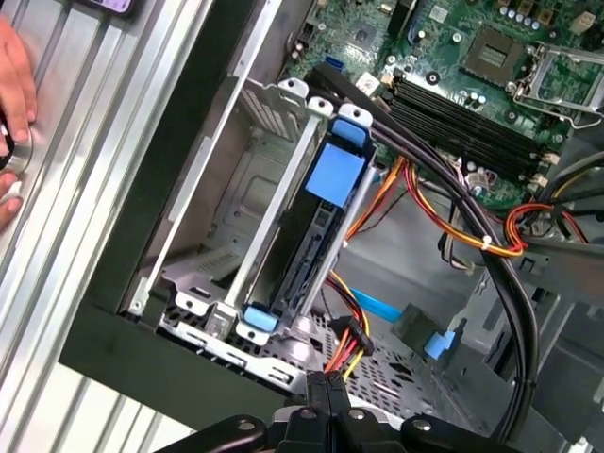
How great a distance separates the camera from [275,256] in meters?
0.19

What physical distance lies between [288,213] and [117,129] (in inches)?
9.65

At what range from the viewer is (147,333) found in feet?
0.59

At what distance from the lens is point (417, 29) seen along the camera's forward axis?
31.2cm

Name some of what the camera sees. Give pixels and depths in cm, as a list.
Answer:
- disk (321, 227): 19.3 cm

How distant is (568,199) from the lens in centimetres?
30.6

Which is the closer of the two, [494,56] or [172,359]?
[172,359]

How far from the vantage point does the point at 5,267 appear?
0.36 meters

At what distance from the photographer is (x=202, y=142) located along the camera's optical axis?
17.8cm

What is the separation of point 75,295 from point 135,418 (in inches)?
5.26

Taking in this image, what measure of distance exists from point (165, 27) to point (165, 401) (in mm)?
322

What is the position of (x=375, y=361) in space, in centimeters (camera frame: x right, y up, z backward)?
(5.6, -10.0, -28.5)

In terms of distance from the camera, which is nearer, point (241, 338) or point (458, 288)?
point (241, 338)

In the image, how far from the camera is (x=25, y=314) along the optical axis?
1.186 ft

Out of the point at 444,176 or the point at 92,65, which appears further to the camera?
the point at 92,65

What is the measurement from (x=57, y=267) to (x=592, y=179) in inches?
19.59

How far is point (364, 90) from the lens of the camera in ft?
0.83

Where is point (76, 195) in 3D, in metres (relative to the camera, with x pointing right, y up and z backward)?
(-0.216, 0.034, -0.355)
